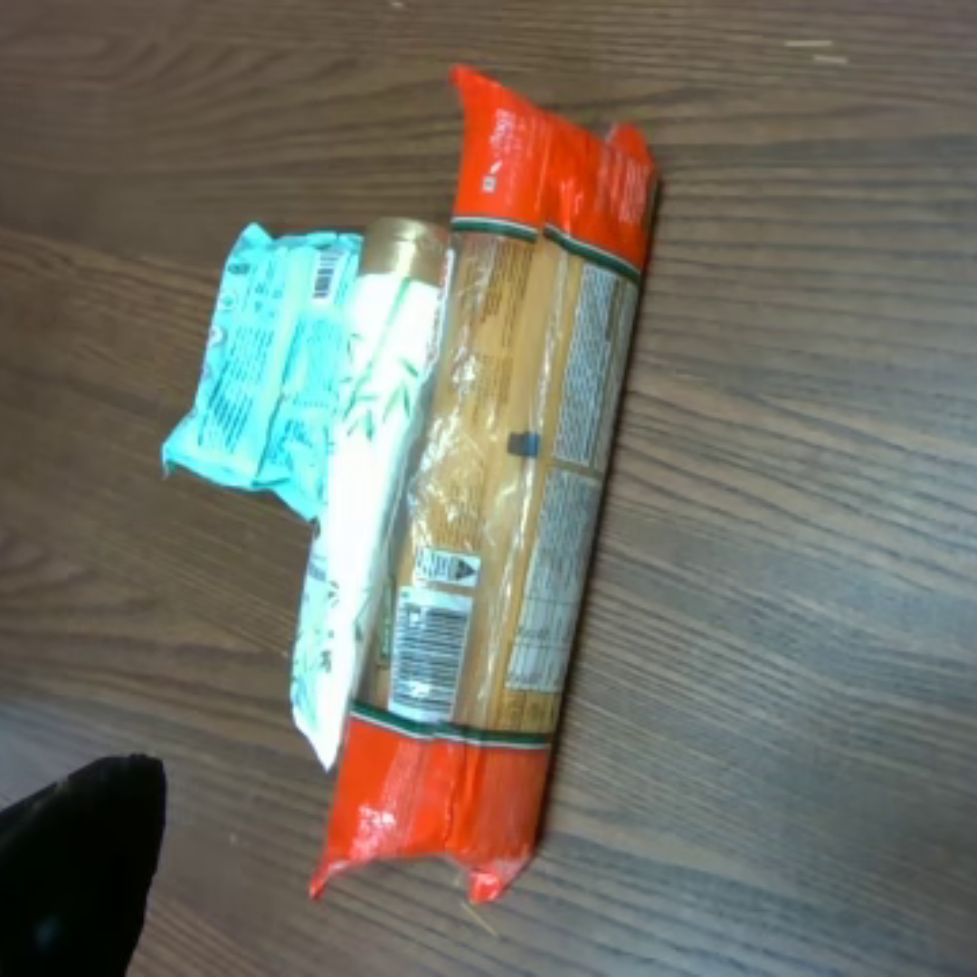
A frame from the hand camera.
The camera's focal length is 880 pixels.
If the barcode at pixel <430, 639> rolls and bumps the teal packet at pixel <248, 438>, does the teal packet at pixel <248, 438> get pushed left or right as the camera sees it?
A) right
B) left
B)
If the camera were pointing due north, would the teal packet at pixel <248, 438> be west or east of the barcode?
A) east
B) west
B)
